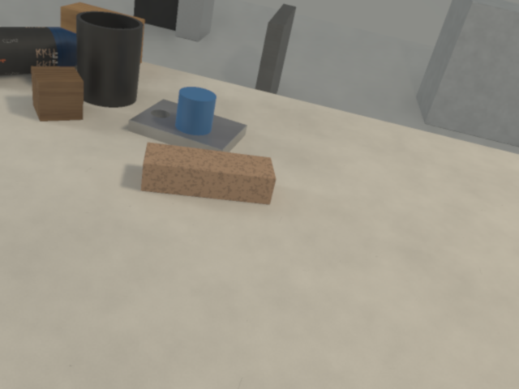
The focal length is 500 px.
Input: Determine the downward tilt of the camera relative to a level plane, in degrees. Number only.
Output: 31
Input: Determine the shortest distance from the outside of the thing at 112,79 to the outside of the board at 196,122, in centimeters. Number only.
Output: 2.8
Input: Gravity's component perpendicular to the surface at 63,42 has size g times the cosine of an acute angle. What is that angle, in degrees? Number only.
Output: 53
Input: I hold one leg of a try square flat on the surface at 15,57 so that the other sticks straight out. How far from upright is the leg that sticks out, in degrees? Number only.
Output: 85
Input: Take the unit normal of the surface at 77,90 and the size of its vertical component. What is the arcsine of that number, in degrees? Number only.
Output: 0
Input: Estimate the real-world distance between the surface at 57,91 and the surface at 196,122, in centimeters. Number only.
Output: 12.5
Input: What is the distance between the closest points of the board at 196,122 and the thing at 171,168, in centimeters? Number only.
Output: 3.0
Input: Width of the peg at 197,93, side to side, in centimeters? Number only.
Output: 3.4
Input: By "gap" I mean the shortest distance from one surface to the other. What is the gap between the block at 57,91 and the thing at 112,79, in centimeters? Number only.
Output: 1.1
